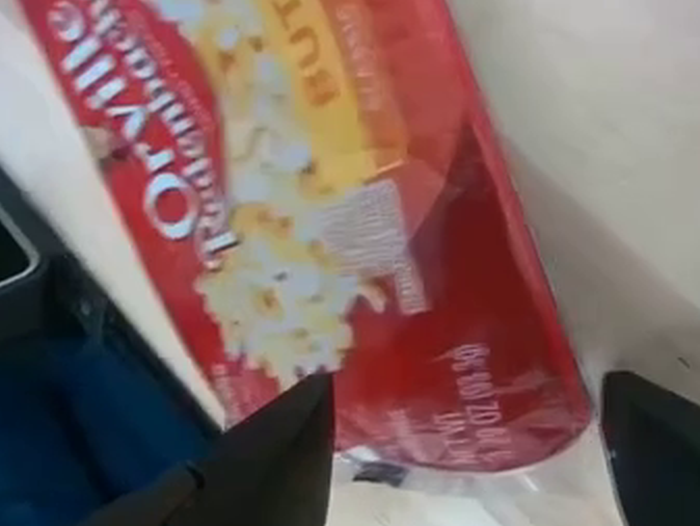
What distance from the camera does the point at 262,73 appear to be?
109 mm

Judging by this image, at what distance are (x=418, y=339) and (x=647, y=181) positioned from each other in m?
0.039

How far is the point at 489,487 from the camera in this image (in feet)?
0.440

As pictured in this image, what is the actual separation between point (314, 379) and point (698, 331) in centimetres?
5.7

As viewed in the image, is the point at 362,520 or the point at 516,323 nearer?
the point at 516,323

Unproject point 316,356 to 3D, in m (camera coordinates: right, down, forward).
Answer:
(-0.005, 0.016, 0.116)

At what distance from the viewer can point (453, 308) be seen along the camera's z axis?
0.095 m

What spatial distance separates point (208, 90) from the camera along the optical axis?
0.120m

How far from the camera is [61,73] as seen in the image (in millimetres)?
151

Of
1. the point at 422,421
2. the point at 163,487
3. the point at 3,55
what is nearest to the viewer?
the point at 163,487

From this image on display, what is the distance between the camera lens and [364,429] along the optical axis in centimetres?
11.4

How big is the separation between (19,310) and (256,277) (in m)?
0.149

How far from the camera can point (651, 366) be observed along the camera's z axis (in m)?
0.097

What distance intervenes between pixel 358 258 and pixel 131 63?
6.2cm

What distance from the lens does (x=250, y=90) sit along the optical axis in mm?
112

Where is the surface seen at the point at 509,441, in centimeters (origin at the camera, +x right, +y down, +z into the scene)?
(2.3, 2.6, 9.6)

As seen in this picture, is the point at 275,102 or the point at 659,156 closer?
the point at 659,156

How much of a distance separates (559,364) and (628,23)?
4.5 cm

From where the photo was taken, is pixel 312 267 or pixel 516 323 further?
pixel 312 267

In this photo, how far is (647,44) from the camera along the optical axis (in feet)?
0.267

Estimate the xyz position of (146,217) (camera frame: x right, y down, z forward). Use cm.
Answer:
(-4.2, -0.9, 14.8)

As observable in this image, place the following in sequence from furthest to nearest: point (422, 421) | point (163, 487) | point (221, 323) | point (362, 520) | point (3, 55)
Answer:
point (3, 55)
point (362, 520)
point (221, 323)
point (422, 421)
point (163, 487)

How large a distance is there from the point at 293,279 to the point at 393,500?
0.235ft
